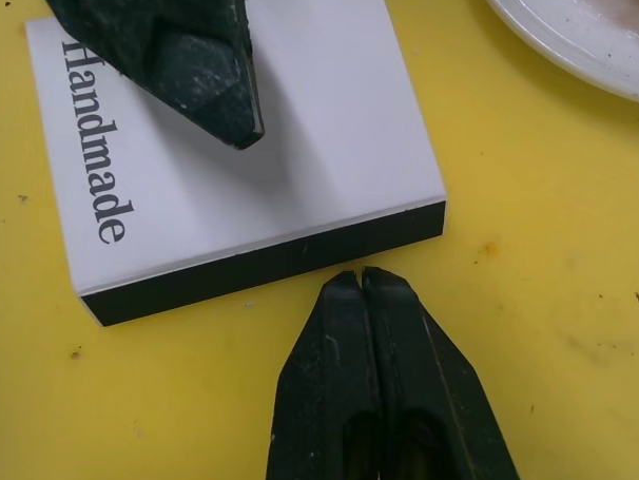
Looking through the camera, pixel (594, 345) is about 95 mm away.
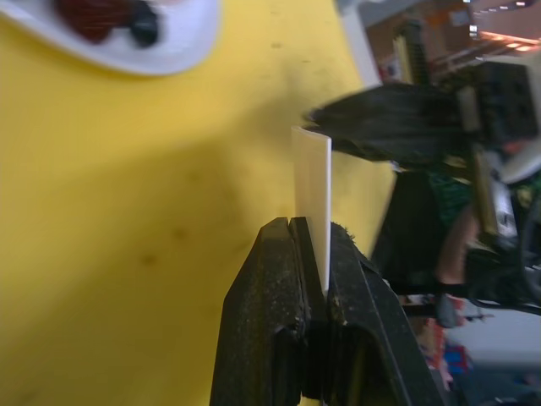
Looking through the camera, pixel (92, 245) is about 87 mm away.
